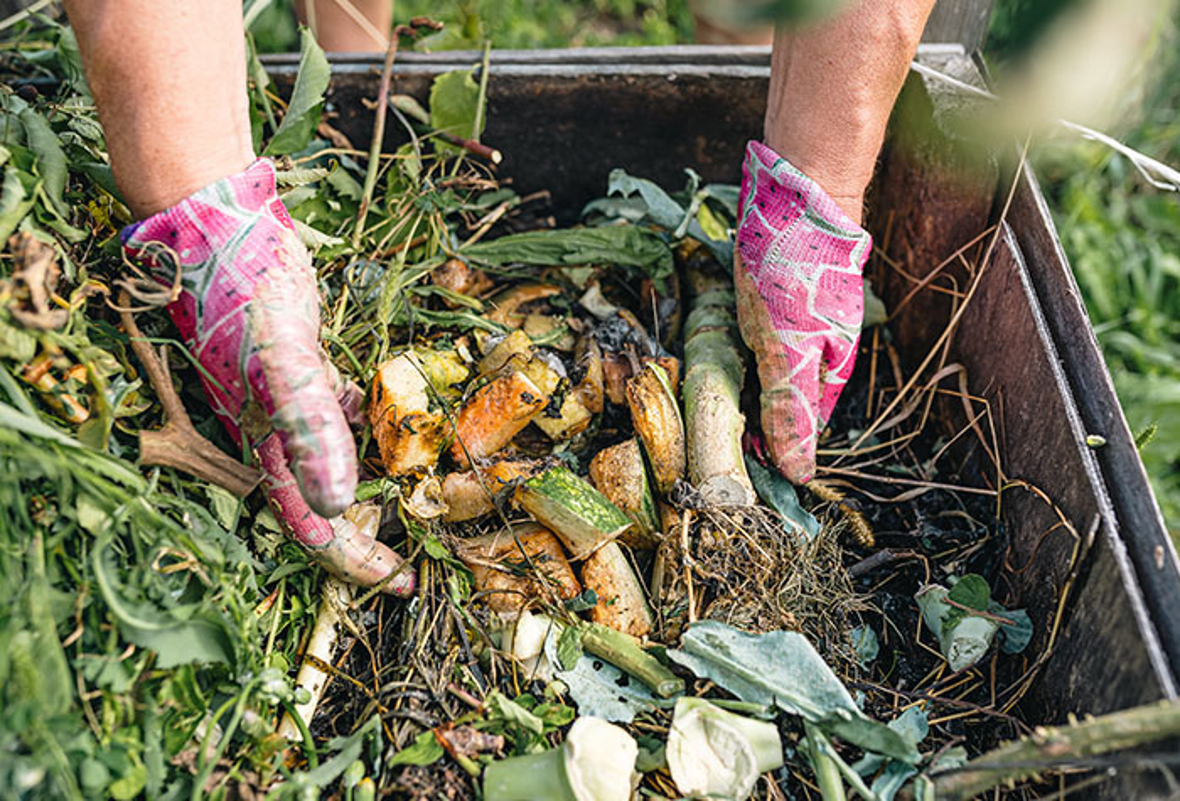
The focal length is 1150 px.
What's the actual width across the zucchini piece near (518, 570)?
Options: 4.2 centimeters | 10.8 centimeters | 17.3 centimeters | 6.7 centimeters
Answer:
4.2 centimeters
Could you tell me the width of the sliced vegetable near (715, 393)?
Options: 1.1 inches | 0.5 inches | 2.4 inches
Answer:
1.1 inches
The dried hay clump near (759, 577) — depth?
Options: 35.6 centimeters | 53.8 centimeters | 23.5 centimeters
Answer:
53.8 centimeters
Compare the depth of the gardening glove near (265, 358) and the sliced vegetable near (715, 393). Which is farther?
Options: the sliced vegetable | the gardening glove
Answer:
the sliced vegetable
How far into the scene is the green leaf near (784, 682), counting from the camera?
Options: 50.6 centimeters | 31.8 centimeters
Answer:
50.6 centimeters
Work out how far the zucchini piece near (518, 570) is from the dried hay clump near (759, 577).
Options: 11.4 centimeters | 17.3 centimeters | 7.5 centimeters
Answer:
11.4 centimeters
